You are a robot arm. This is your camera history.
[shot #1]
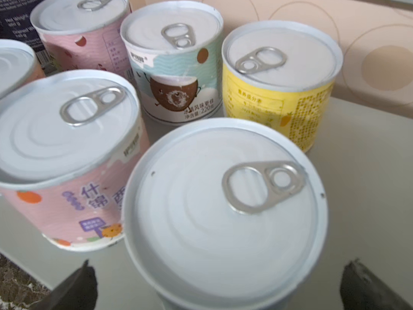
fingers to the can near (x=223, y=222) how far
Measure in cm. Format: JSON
{"estimate_cm": 2.1}

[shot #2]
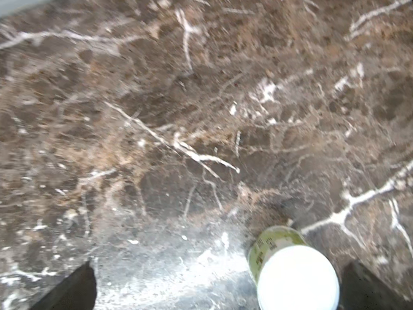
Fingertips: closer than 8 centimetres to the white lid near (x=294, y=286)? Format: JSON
{"estimate": false}

